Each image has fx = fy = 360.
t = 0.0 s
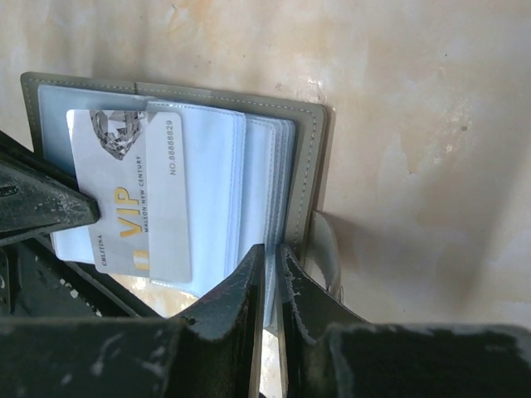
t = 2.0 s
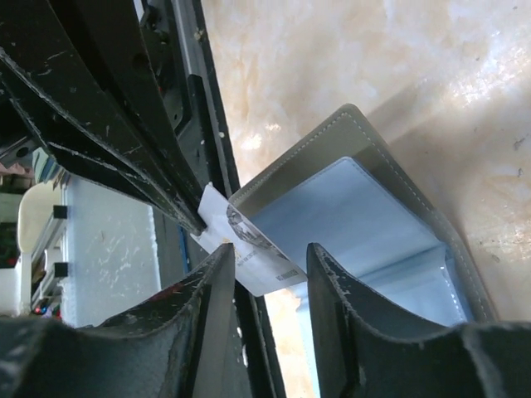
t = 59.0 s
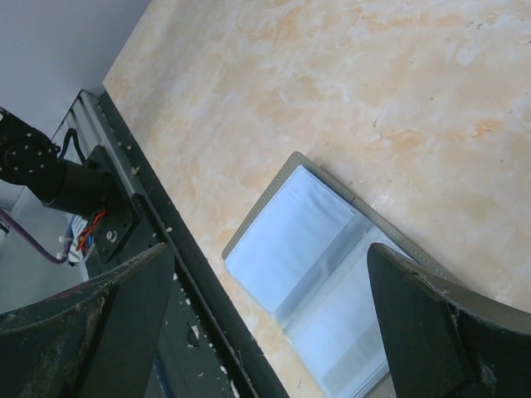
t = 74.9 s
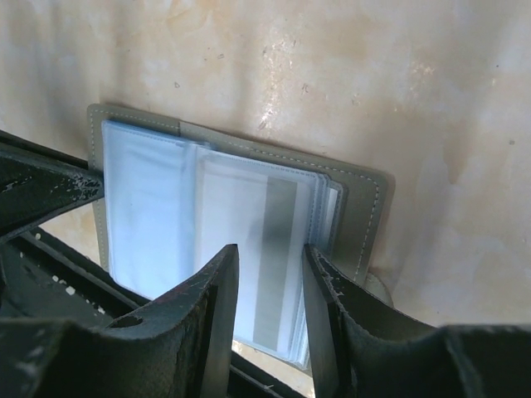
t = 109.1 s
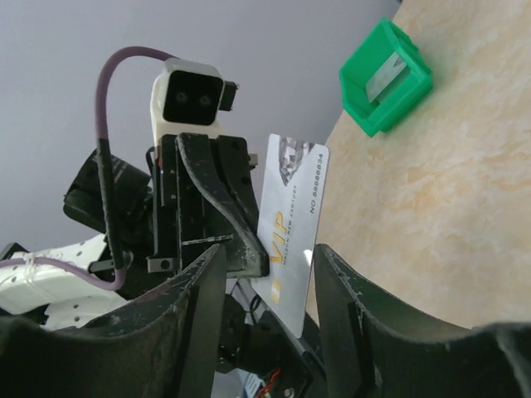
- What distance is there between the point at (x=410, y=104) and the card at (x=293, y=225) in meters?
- 0.446 meters
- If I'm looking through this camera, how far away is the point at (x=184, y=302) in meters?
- 0.086 meters
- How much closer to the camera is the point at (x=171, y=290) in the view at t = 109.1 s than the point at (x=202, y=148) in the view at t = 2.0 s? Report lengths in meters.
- 0.242 meters
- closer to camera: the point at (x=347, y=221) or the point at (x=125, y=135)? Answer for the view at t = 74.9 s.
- The point at (x=347, y=221)
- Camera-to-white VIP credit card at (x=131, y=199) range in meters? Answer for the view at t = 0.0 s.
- 0.174 meters
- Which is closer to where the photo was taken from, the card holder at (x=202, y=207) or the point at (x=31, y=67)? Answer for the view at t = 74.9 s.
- The card holder at (x=202, y=207)
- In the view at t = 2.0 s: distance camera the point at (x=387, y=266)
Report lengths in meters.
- 0.166 meters
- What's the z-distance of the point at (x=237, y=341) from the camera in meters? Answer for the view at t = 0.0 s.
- 0.040 meters
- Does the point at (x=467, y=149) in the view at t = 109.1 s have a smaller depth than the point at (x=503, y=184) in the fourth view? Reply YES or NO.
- NO
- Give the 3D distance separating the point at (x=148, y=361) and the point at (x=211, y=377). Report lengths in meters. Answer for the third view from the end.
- 0.182 meters
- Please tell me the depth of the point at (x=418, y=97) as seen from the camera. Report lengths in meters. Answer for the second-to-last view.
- 0.117 meters
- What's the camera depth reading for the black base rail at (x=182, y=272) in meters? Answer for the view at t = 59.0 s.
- 0.349 meters
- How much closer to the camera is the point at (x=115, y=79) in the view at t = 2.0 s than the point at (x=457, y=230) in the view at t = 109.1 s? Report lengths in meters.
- 0.221 meters
